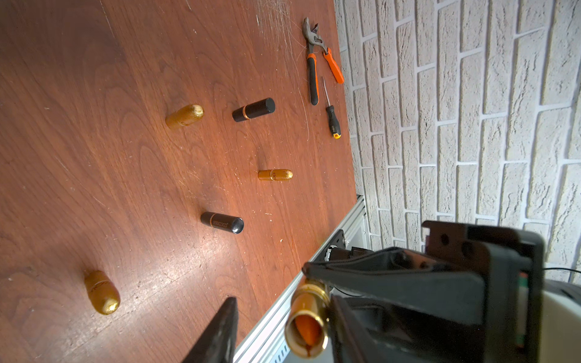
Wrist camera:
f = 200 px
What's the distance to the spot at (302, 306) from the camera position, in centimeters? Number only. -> 8.9
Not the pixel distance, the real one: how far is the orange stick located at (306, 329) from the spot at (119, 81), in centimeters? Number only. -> 29.4
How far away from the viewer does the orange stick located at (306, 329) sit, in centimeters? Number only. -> 8.8
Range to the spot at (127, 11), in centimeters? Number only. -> 23.3
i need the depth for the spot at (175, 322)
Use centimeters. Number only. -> 27.5
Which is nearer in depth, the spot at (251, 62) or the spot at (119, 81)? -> spot at (119, 81)
